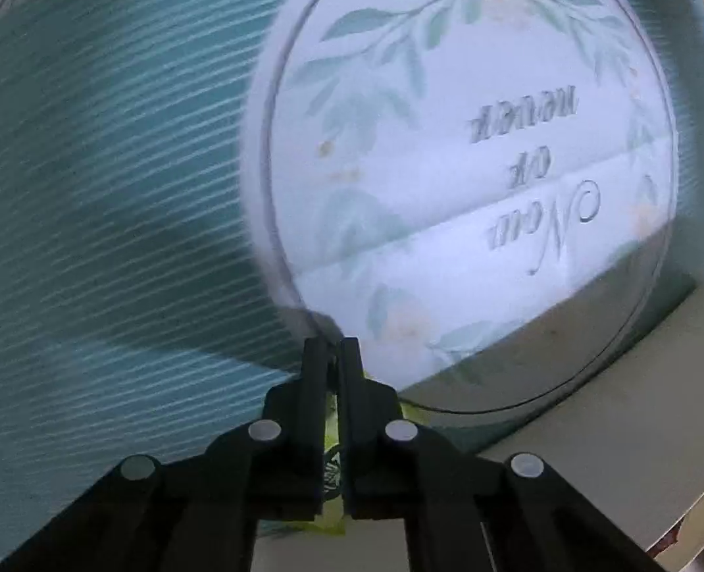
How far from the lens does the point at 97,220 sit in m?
0.12

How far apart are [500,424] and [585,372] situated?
2.32 inches

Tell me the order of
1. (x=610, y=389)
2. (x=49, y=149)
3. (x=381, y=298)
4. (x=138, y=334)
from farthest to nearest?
1. (x=610, y=389)
2. (x=381, y=298)
3. (x=138, y=334)
4. (x=49, y=149)

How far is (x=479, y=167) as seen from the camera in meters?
0.15

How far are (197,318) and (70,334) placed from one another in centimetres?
5.6

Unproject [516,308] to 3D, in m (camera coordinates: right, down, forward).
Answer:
(0.077, 0.011, 0.178)

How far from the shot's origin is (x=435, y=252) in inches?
6.34

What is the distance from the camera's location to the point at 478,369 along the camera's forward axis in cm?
18.4

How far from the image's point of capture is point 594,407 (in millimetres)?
182

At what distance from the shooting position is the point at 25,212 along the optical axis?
0.367 ft

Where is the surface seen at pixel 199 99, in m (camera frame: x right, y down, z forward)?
(-0.050, -0.062, 0.117)

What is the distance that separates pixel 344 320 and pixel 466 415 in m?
0.08

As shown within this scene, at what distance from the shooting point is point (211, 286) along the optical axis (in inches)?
5.54

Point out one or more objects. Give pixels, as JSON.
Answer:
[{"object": "cream tray", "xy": [654, 428]}, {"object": "small yellow-green snack packet", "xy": [333, 468]}]

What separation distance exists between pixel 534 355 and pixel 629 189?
0.335 ft

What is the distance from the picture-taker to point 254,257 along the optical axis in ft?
0.46

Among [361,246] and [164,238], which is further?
[361,246]

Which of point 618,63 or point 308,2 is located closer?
point 308,2
